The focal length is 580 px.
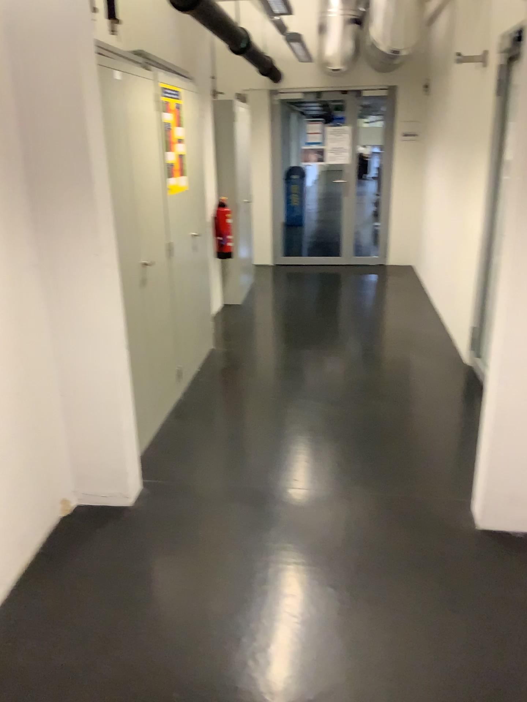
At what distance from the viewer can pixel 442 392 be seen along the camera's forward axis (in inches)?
146

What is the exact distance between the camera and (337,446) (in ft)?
10.1

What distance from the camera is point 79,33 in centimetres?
204

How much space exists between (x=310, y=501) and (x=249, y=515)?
29 centimetres

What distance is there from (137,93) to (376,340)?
265 cm

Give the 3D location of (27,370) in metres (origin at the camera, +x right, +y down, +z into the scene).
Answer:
(-0.91, 0.10, 2.26)

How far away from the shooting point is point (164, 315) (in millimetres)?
3414

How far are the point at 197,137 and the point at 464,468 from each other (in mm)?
2817

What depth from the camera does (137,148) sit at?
2904 millimetres

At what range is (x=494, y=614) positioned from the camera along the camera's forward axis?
201cm

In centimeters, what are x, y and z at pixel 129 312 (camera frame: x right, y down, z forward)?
(-65, -15, 287)

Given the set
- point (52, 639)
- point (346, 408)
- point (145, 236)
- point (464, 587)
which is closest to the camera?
point (52, 639)

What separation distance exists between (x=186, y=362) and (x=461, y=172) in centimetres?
247

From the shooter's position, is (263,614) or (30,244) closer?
(263,614)

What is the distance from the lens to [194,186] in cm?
404

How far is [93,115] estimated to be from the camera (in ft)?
7.02

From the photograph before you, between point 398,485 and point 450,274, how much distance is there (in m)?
2.35

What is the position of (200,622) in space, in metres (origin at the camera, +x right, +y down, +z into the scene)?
(-0.21, 0.97, 2.02)

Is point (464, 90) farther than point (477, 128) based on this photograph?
Yes

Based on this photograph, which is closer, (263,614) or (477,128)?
(263,614)

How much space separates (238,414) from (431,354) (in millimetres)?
1670

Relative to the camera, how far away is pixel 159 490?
2.73 m

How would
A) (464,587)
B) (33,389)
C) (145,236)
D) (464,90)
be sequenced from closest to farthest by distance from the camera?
(464,587) → (33,389) → (145,236) → (464,90)
